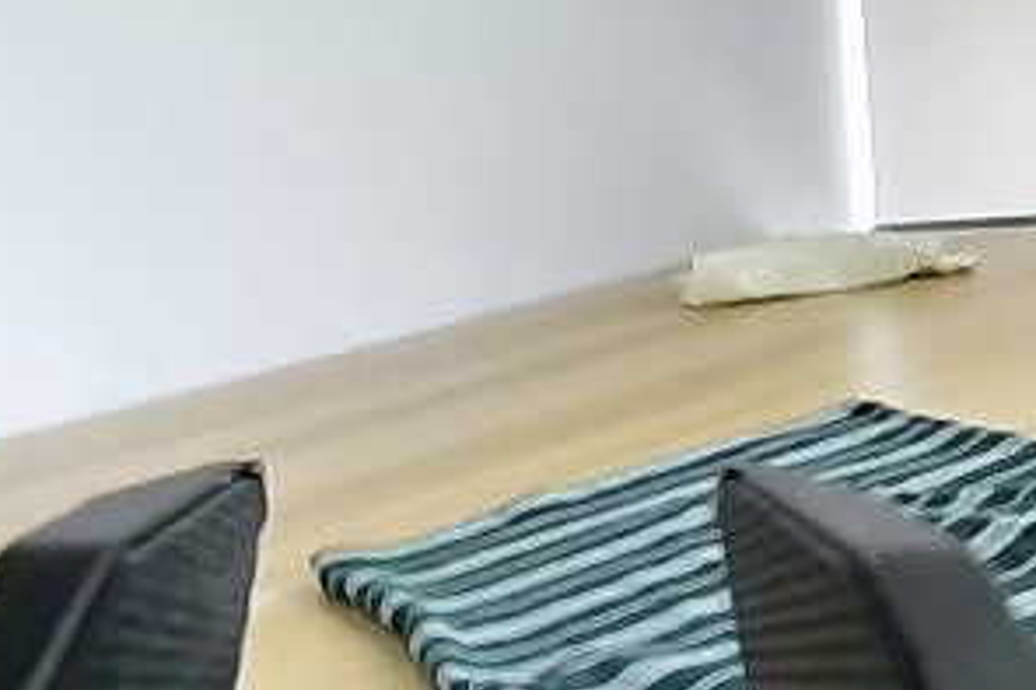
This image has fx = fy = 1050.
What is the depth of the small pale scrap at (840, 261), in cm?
77.6
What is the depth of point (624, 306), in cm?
80.9
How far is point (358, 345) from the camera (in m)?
0.80
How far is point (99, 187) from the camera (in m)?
0.67
